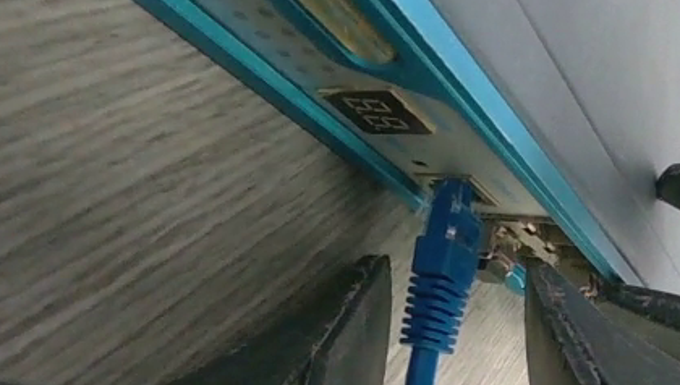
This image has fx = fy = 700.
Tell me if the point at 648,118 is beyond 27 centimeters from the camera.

No

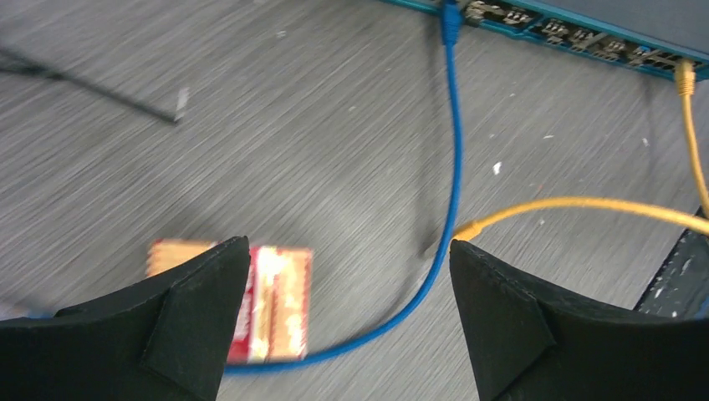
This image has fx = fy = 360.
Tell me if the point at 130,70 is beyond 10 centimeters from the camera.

Yes

